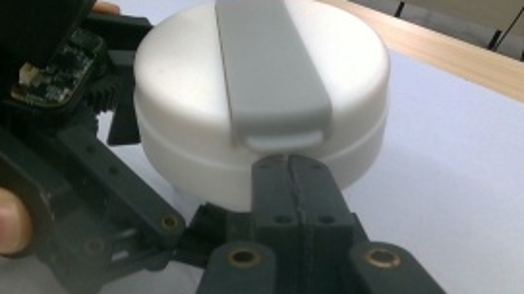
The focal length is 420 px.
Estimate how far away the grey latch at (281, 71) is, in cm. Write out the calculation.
Physical span ≈ 2.2 cm
Endpoints: (224, 79), (314, 67)
Span in the image = √((314 − 224)² + (79 − 67)²) = 91 px
Distance from the camera = focal length × physical span / span in the image = 420 × 2.2 / 91 = 10.2 cm
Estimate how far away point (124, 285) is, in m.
0.198
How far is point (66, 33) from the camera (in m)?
0.109
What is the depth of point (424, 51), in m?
0.395
